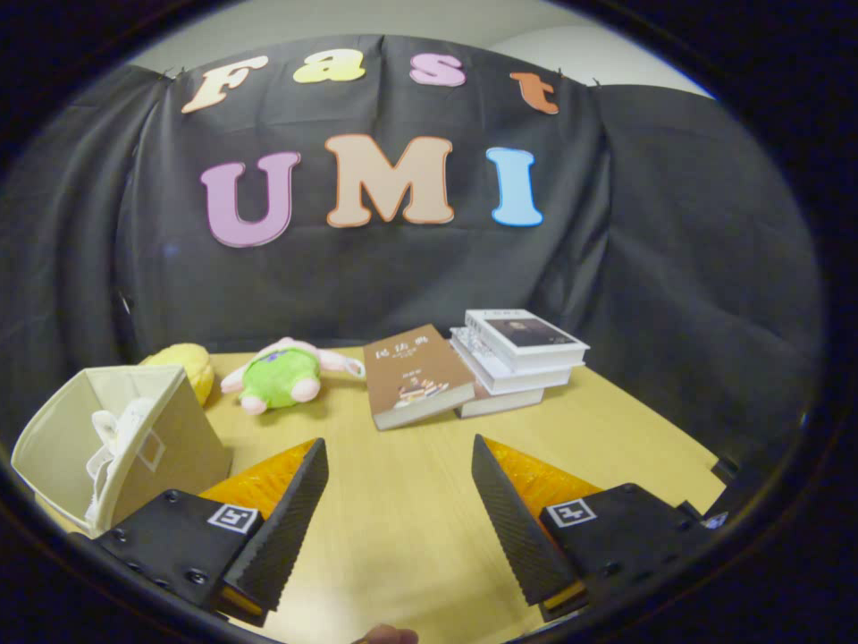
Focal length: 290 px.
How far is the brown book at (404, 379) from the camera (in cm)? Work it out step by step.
Physical span ≈ 17.7 cm
Endpoints: (368, 392), (463, 359)
Apparent span = sqrt((463 - 368)^2 + (392 - 359)^2) = 101 px
Depth = focal length * physical span / apparent span = 290 * 17.7 / 101 = 50.8 cm
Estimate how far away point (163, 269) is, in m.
0.665
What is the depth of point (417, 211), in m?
0.788
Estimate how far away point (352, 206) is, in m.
0.748
